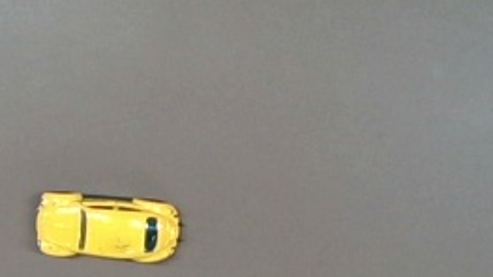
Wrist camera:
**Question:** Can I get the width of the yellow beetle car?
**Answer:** approximately 4.5 cm

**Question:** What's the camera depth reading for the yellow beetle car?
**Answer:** approximately 52.5 cm

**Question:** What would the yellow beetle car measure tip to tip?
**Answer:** approximately 10.5 cm

